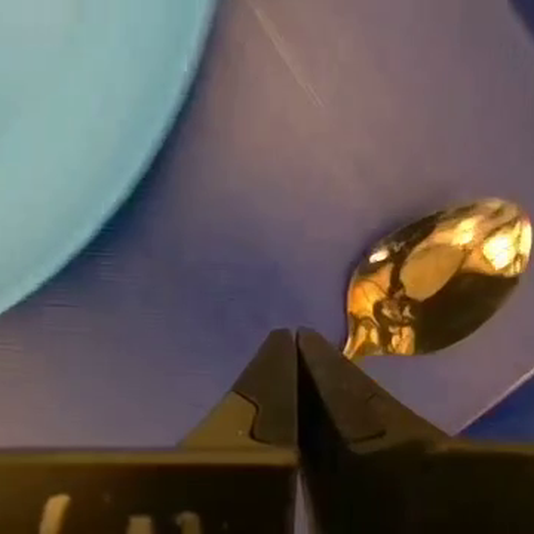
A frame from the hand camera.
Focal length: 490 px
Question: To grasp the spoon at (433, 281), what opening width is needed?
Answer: 3 centimetres

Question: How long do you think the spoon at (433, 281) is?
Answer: 5 centimetres

